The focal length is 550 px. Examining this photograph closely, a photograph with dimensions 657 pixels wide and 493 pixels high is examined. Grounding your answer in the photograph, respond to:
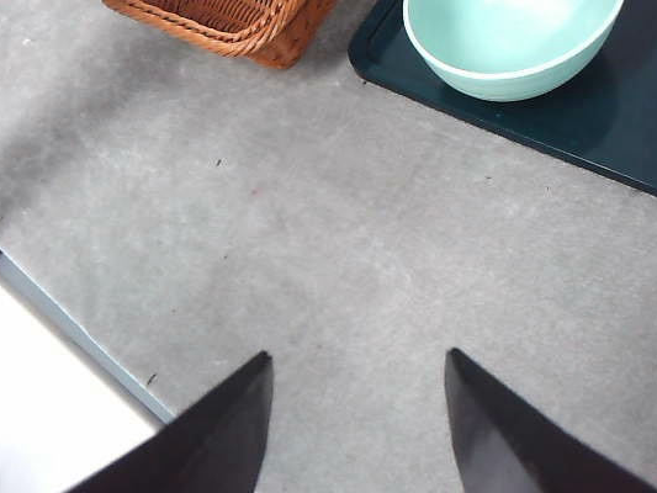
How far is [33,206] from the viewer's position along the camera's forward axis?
0.470m

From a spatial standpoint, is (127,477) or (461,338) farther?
(461,338)

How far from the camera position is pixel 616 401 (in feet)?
0.867

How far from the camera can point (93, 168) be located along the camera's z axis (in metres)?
0.461

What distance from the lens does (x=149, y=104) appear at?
1.516ft

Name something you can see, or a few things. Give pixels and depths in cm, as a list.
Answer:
- bowl (513, 14): 35.3 cm

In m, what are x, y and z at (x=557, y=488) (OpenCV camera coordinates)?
(0.029, 0.031, 0.070)

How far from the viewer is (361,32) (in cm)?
40.0

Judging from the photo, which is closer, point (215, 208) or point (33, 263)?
point (215, 208)

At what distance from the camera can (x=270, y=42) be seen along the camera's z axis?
0.379 m

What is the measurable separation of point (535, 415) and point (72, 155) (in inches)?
18.47

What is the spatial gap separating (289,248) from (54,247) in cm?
20.3

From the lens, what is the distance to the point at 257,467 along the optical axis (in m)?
0.111

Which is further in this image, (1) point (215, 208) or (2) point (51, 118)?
(2) point (51, 118)

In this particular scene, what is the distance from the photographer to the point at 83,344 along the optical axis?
40.5 cm

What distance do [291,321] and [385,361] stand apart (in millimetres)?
66

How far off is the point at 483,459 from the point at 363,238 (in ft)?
0.840

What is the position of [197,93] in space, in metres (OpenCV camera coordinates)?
(-0.104, -0.122, 0.446)
